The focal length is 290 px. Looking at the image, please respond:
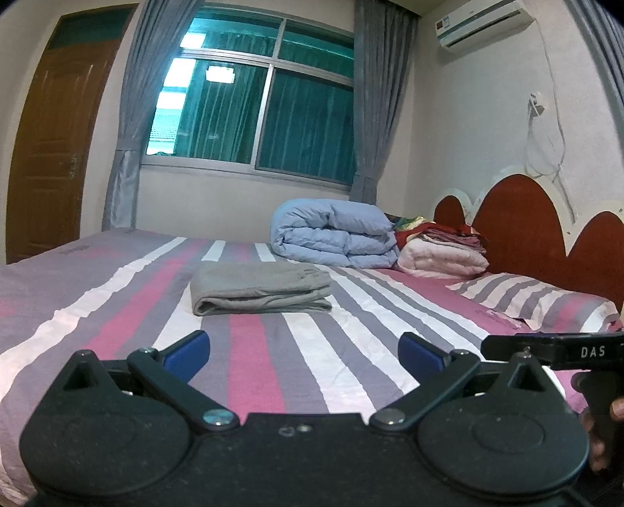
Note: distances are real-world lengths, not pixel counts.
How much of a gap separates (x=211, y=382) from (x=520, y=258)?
4.421 feet

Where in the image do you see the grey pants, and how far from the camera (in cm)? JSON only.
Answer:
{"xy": [261, 288], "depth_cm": 52.4}

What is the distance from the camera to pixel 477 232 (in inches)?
52.88

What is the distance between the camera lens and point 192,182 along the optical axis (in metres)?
1.764

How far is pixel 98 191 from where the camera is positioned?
1540mm

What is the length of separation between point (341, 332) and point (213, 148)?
1.767m

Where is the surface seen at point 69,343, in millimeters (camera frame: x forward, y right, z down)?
(273, -307, 101)

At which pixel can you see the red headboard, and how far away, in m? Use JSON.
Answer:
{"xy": [518, 226], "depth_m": 1.091}

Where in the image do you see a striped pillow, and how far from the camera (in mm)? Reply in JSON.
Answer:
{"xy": [535, 297], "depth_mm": 699}

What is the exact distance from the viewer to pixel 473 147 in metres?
1.455

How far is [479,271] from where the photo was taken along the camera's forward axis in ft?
4.112

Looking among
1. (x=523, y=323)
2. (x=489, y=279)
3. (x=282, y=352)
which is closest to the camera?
(x=282, y=352)

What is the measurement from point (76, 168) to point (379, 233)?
6.439ft

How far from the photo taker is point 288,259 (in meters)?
1.092

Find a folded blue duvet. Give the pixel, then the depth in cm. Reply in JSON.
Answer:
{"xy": [335, 234], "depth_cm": 116.2}

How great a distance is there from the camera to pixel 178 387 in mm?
71

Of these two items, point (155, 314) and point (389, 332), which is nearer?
point (155, 314)

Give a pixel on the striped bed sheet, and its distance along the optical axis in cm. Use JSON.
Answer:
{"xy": [117, 312], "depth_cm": 39.8}

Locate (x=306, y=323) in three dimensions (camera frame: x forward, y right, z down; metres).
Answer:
(0.501, -0.001, 0.101)

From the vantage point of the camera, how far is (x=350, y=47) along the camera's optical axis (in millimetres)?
1913

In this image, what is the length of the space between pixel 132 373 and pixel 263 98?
7.064 ft

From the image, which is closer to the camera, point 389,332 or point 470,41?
point 389,332
